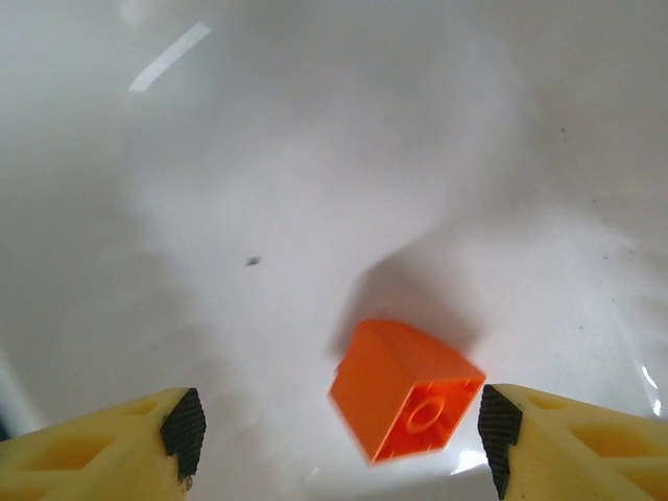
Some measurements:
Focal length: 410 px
approach-axis distance from the fingertips to the white tub located at (314,157) ... 6.3 centimeters
sideways offset of the white tub located at (314,157) from fingertips ... left 0.8 centimeters
Aim at the white tub located at (314,157) image vertical direction ... up
